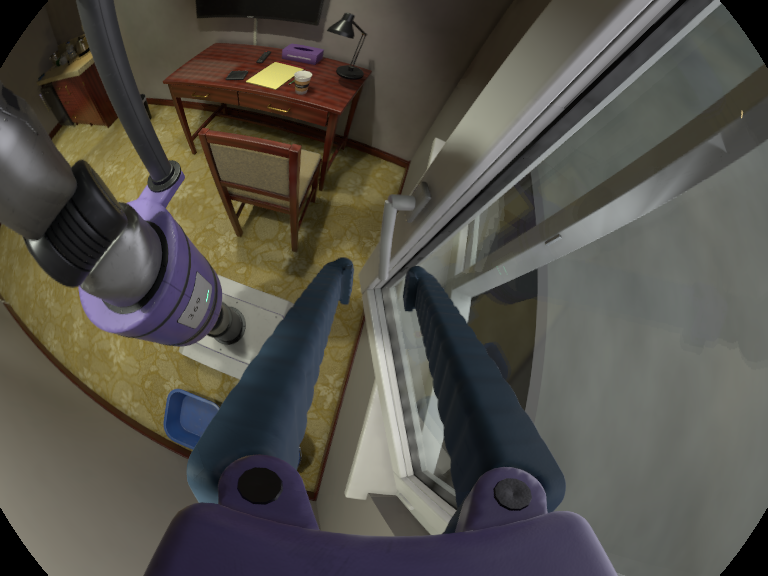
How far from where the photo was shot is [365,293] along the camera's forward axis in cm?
67.3

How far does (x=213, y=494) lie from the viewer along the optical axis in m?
0.039

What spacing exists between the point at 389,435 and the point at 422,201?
1.803 ft

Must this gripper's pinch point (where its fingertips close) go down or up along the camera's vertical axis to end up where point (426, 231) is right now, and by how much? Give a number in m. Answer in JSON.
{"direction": "up", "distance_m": 0.078}

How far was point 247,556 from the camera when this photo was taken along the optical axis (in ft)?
0.062

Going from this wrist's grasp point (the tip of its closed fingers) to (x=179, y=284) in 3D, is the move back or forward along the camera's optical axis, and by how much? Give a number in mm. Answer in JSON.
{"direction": "forward", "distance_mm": 114}

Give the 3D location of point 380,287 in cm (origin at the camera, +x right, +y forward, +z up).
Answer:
(-0.9, 66.7, 0.1)

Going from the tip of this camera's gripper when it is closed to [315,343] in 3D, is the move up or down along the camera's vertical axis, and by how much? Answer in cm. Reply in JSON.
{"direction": "down", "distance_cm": 3.1}

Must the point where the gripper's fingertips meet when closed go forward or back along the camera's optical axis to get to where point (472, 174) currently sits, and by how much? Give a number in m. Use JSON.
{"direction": "back", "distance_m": 0.053}

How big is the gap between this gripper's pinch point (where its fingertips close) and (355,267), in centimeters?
143.6

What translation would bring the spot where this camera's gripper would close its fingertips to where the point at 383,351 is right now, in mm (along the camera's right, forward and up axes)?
(5, 326, -158)

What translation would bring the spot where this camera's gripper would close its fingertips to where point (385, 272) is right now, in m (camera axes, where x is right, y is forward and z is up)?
(0.008, 0.093, 0.018)

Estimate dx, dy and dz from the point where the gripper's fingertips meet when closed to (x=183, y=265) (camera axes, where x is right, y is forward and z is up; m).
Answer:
(-0.393, 0.122, 0.040)

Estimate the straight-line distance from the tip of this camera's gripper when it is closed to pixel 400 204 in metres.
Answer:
0.113

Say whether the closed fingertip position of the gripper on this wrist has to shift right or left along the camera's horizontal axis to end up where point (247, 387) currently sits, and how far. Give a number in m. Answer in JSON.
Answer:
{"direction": "left", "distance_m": 0.038}

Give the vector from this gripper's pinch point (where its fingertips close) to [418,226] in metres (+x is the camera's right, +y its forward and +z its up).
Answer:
(0.055, 0.065, 0.082)

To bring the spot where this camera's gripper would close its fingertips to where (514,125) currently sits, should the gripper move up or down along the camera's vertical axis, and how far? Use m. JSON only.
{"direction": "up", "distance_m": 0.134}

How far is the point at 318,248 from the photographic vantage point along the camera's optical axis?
5.519 feet
